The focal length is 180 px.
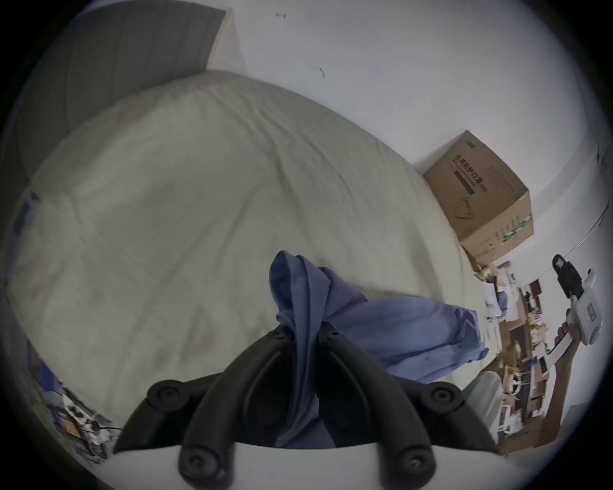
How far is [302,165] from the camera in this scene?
35.2 cm

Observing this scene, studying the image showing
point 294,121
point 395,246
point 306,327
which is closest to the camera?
point 306,327

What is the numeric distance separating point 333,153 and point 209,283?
0.443 m

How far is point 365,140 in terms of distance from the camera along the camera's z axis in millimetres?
723

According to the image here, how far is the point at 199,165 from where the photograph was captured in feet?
0.770

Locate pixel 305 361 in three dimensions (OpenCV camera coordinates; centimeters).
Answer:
(-0.1, 6.3, 8.5)

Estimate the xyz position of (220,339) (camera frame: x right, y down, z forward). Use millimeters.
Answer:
(-83, 91, 147)

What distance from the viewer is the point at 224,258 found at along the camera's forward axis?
19.0cm

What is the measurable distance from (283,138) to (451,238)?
2.634 feet

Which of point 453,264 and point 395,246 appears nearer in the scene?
point 395,246

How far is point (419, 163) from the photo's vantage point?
3.368 ft

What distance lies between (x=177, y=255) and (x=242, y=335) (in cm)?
11.1

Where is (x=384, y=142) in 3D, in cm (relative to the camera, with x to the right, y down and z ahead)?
(48.6, -64.3, 94.8)

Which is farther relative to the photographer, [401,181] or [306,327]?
[401,181]

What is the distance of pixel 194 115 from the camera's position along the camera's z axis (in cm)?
29.3

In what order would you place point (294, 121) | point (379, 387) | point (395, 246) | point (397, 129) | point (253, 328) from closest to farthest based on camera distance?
1. point (379, 387)
2. point (253, 328)
3. point (395, 246)
4. point (294, 121)
5. point (397, 129)

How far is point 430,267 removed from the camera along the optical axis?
1.327 feet

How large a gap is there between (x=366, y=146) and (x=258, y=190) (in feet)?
2.058

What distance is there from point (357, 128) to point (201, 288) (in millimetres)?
998

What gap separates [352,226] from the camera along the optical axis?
0.321 m

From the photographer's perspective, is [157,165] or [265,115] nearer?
[157,165]

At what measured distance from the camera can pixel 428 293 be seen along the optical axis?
343 mm
